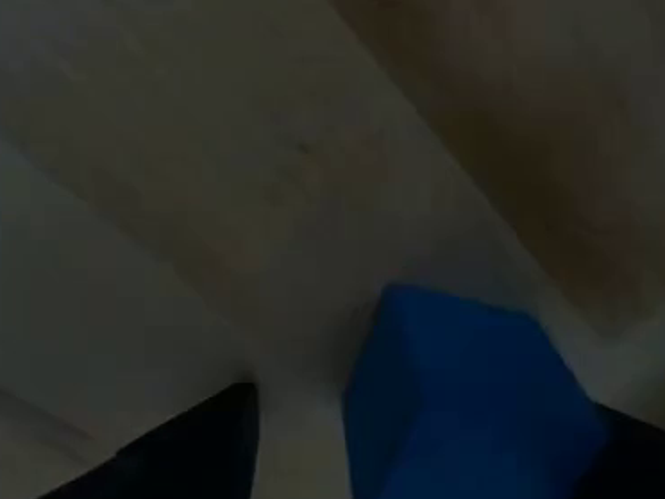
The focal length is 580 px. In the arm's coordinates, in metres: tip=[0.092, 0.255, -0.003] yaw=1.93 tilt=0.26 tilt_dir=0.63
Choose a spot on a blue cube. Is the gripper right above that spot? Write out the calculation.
Blue cube: pixel (472, 421)
Spot straight below the gripper: (408, 407)
Gap right in the image ≈ 0.005 m
Gap up in the image ≈ 0.017 m, after correcting for the viewing angle (in raw pixels, the point is below the landing spot)
Image right, in the arm's axes = (cos(yaw), sin(yaw)) = (cos(1.93), sin(1.93)) = (-0.352, 0.936)
Image up, in the arm's axes = (-sin(yaw), cos(yaw)) = (-0.936, -0.352)
Move = gap right × image right + gap up × image up = 0.005 × (-0.352, 0.936) + 0.017 × (-0.936, -0.352) = (-0.018, -0.001) m
Goal = tip + move = (0.092, 0.255) + (-0.018, -0.001) = (0.074, 0.254) m
Distance to move = √((-0.018)² + (-0.001)²) = 0.018 m
Lined up (within 0.02 m)? 0.018 < 0.02, so yes
